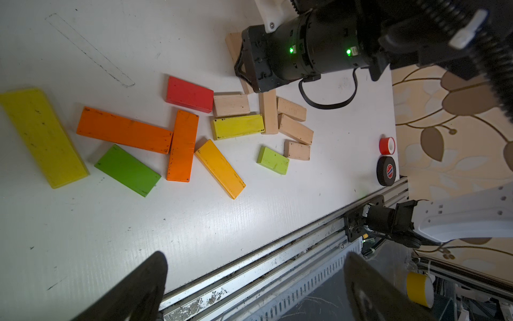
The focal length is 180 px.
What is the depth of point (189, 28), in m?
0.26
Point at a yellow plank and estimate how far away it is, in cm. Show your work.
Location: (207, 154)
Endpoints: (202, 146), (241, 192)
Apparent size = sqrt((241 - 202)^2 + (192 - 146)^2) = 60 px
Actual size: about 8.8 cm
Depth = focal length * actual size / apparent size = 180 * 8.8 / 60 = 26.4 cm
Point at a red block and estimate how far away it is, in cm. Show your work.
Location: (187, 95)
Endpoints: (187, 107), (193, 83)
Apparent size = sqrt((193 - 187)^2 + (107 - 83)^2) = 25 px
Actual size: about 3.2 cm
Depth = focal length * actual size / apparent size = 180 * 3.2 / 25 = 23.0 cm
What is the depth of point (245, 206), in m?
0.30
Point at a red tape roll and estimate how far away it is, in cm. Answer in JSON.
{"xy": [387, 143], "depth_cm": 53.8}
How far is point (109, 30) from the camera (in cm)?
21.0
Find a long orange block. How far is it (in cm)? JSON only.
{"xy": [100, 125], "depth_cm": 19.4}
